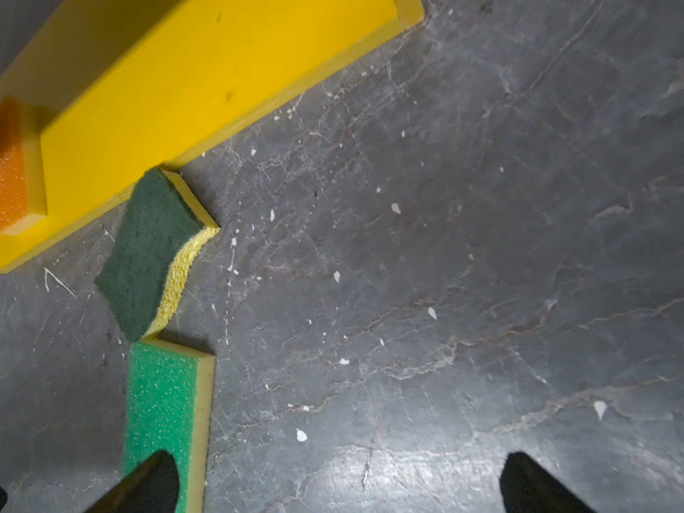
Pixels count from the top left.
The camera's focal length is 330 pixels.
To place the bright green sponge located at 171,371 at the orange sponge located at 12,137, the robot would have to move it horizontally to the left in the image.
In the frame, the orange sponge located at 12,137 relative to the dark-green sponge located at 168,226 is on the left.
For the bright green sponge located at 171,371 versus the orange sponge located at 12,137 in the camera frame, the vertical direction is down.
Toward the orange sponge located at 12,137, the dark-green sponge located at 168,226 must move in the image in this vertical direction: up.
